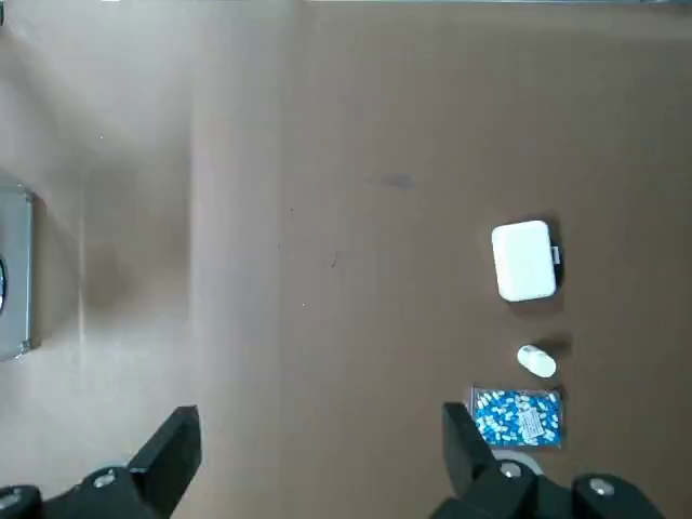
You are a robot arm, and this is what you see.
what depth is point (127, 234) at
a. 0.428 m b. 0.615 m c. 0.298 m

b.

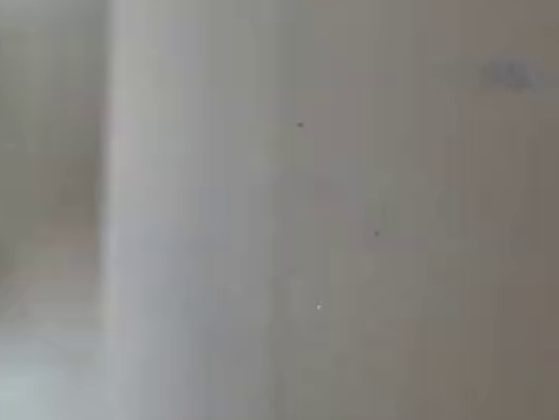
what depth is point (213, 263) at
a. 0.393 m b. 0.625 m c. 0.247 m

b.

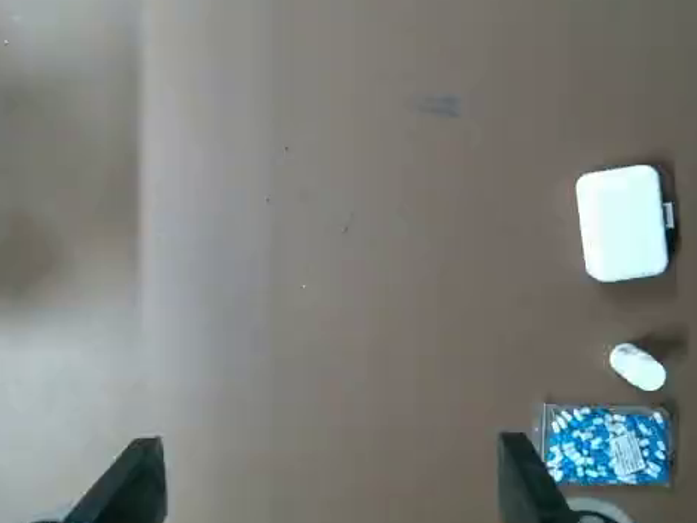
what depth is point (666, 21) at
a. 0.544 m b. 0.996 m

a.

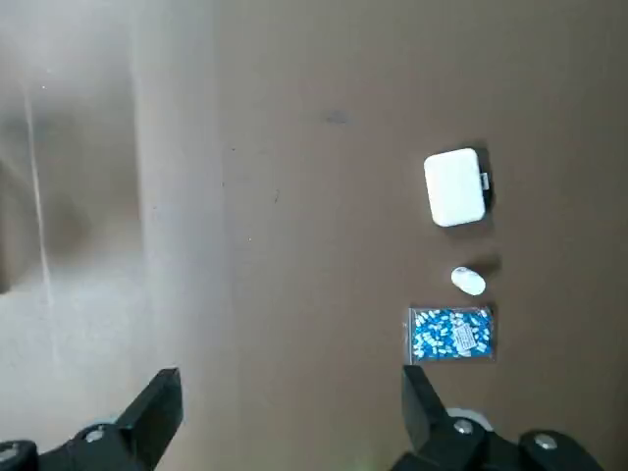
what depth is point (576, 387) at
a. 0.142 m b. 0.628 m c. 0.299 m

b.

